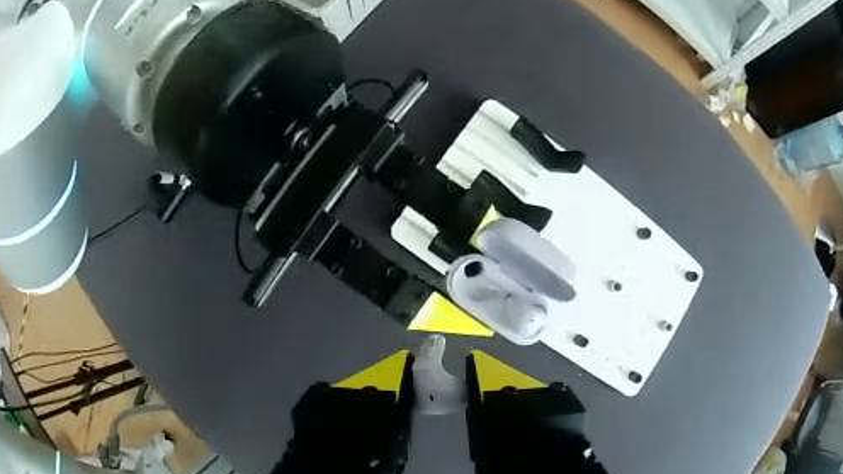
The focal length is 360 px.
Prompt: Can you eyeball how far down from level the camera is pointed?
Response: 86 degrees

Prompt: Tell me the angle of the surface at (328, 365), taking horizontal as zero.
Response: 0 degrees

